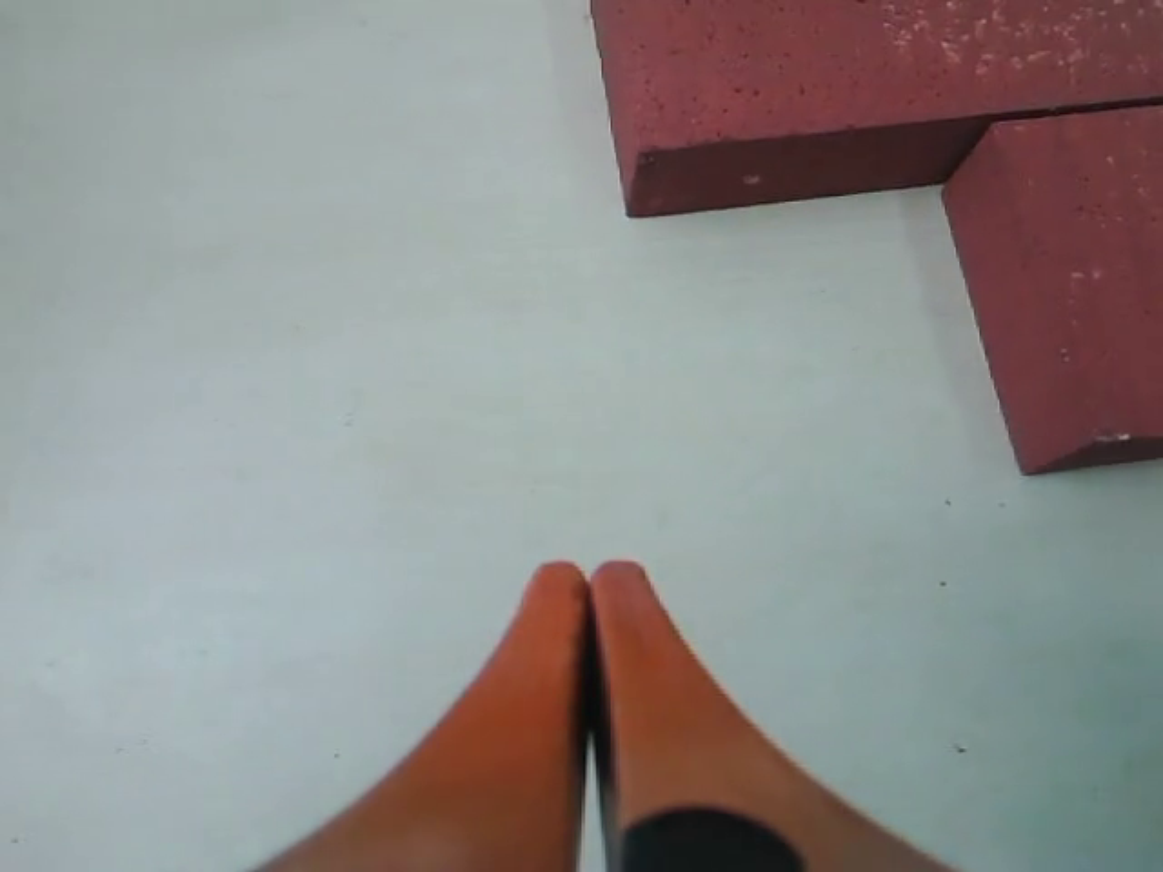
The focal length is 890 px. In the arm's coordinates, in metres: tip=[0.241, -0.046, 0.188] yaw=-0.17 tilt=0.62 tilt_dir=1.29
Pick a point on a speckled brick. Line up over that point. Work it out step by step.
Speckled brick: at (1056, 200)
Going straight down, the gripper lands at: (538, 631)
Error right in the picture ≈ 0.175 m
Error up in the picture ≈ 0.146 m
Picture right, in the arm's axes = (cos(yaw), sin(yaw)) = (cos(-0.17), sin(-0.17)) = (0.986, -0.169)
Picture up, in the arm's axes = (-sin(yaw), cos(yaw)) = (0.169, 0.986)
Move = error right × picture right + error up × picture up = 0.175 × (0.986, -0.169) + 0.146 × (0.169, 0.986) = (0.197, 0.114) m
Goal = tip + move = (0.241, -0.046) + (0.197, 0.114) = (0.438, 0.068) m
Length of the move = √(0.197² + 0.114²) = 0.228 m
Lined up before the move (within 0.02 m)? 0.228 ≥ 0.02, so no
